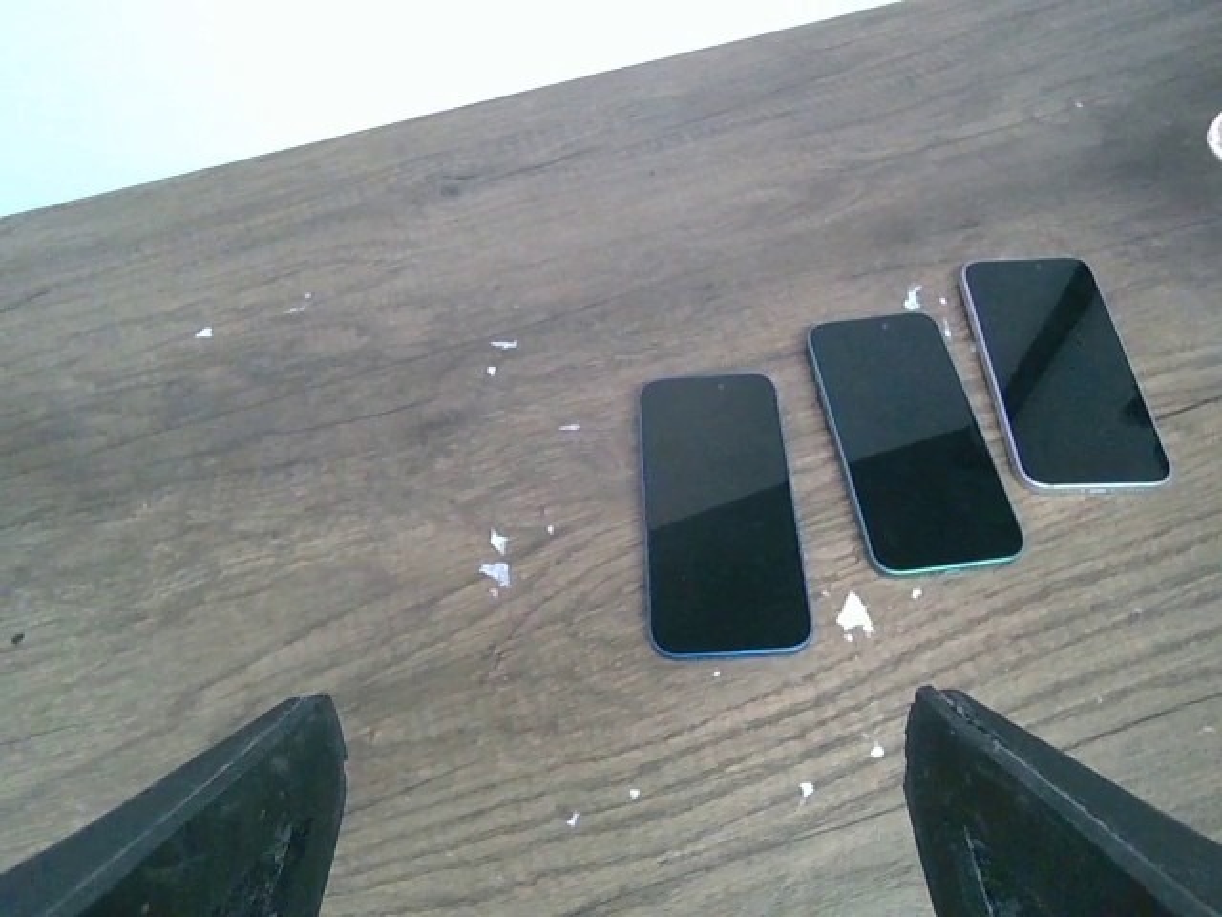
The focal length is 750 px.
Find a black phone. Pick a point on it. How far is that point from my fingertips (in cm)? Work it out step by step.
Where the fingertips would meet: at (623, 737), depth ≈ 9.5 cm
Black phone: at (722, 545), depth ≈ 34.6 cm
Ahead = object depth - fingertip depth = 34.6 - 9.5 = 25.1 cm
Right of the fingertips ≈ 4.7 cm
Down from the fingertips ≈ 0.2 cm
Distance = √(ahead² + right² + down²) = √(25.1² + 4.7² + 0.2²) = 25.5 cm
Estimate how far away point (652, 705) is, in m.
0.318
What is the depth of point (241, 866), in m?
0.073
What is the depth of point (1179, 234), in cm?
43.9
